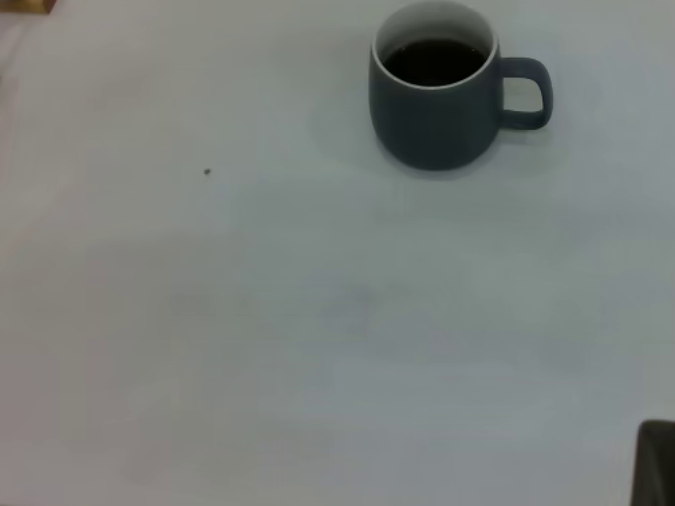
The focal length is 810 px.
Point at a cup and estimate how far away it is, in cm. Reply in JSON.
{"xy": [438, 70], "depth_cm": 58.3}
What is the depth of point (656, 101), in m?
0.63
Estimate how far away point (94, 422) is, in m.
0.50
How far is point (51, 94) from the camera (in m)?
0.63
